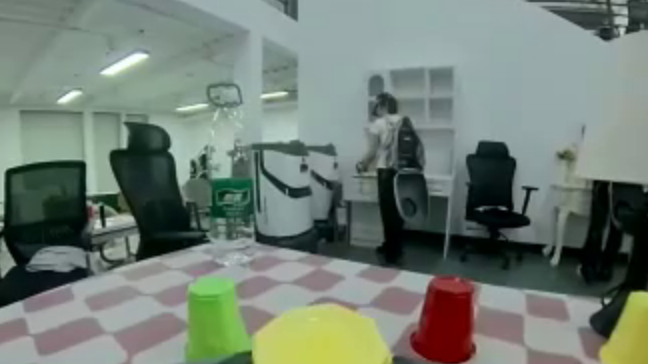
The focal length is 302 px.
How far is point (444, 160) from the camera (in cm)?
300.3
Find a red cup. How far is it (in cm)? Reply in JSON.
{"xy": [448, 319], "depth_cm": 28.5}
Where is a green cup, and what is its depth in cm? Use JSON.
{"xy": [211, 315], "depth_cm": 27.4}
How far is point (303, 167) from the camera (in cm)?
275.4
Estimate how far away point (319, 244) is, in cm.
321.4
